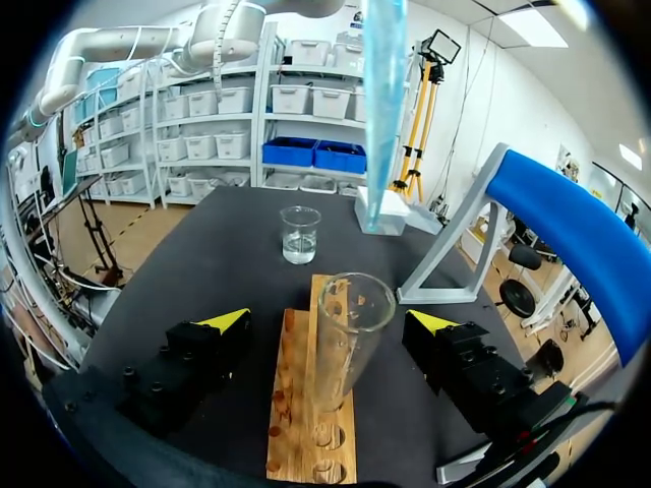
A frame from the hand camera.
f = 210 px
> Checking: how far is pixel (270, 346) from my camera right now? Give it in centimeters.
23.5 cm or so.
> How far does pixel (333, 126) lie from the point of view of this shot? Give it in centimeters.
Close to 197.7 cm.
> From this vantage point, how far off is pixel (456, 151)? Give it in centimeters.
Estimated at 207.5 cm.
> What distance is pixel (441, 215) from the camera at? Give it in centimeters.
It's about 247.5 cm away.
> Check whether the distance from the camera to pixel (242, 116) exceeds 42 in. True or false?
true
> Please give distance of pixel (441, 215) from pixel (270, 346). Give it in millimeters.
Estimated: 2734 mm.
